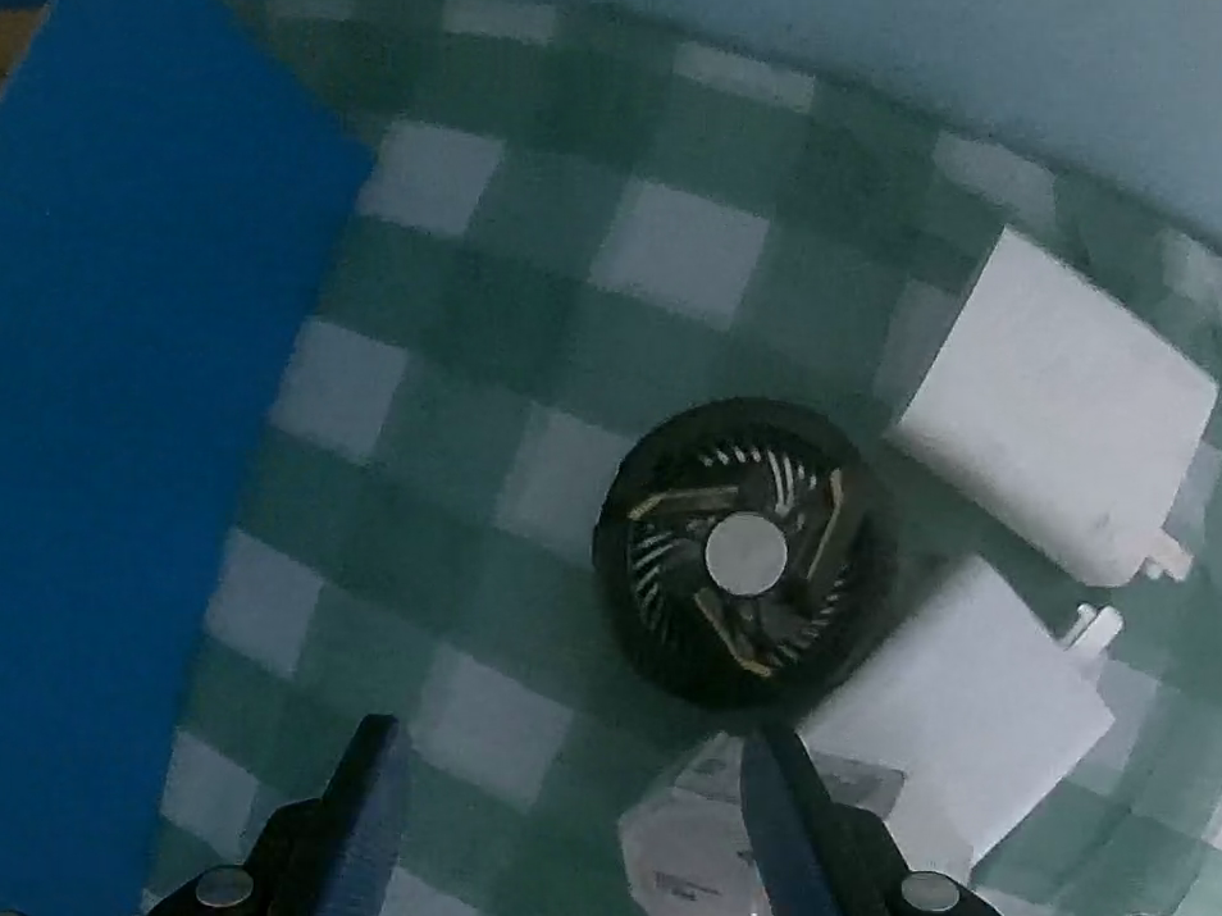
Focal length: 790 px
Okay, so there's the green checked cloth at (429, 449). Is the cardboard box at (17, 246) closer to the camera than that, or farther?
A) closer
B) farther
A) closer

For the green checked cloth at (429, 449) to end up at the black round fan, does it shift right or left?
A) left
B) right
B) right

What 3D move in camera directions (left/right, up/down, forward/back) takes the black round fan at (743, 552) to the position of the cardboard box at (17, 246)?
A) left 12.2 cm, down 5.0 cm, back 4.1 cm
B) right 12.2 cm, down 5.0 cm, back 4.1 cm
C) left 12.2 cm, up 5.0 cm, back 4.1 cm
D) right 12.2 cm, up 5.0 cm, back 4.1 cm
C) left 12.2 cm, up 5.0 cm, back 4.1 cm

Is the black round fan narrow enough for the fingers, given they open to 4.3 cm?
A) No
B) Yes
A) No

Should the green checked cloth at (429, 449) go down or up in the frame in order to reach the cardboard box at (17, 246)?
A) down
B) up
B) up

